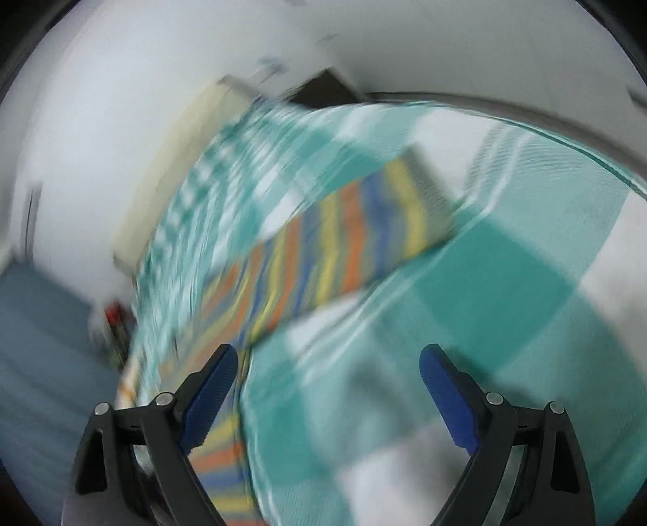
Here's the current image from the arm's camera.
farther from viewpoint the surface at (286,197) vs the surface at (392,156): surface at (286,197)
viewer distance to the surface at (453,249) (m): 0.138
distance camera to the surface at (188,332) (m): 0.430
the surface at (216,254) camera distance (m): 0.504
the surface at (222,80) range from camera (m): 1.138
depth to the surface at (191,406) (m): 0.066
